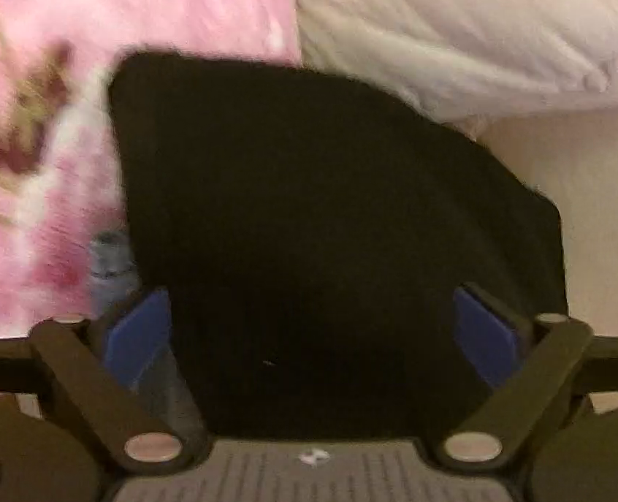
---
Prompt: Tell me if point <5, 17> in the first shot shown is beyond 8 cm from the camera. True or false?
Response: true

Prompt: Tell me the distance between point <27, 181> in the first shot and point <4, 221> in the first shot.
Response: 1.6 cm

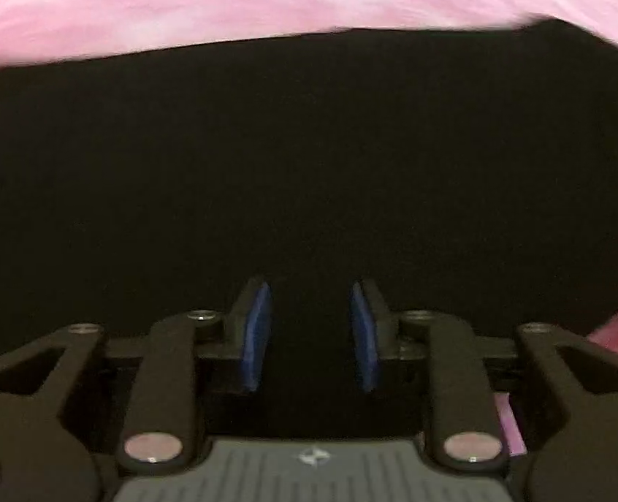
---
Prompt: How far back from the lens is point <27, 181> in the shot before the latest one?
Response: 17.4 cm

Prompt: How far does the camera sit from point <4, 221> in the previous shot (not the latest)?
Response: 16.9 cm

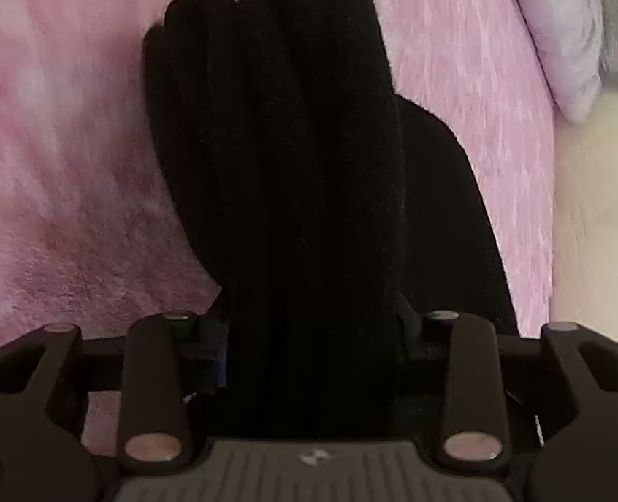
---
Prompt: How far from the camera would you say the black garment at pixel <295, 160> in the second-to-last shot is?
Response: 26.4 cm

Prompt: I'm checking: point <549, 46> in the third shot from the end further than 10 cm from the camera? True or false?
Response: true

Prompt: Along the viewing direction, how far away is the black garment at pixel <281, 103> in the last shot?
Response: 12.9 cm

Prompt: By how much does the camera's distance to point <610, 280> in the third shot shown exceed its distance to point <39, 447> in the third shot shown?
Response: 109.9 cm

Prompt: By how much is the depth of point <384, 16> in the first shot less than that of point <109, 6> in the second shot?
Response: 9.6 cm

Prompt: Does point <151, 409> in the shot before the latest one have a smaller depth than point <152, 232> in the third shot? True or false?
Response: true

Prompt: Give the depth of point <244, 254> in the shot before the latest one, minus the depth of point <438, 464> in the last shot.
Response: 16.1 cm

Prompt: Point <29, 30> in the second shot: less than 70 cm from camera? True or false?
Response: true

